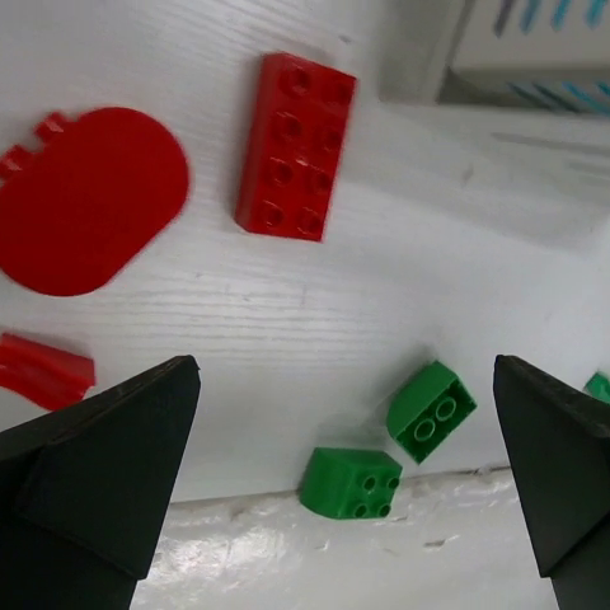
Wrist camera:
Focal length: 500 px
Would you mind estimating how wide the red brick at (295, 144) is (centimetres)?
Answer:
3.4 centimetres
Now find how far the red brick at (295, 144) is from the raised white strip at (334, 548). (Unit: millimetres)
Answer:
233 millimetres
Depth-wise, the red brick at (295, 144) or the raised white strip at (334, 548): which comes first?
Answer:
The red brick
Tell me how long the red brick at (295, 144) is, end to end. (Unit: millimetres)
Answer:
62 millimetres
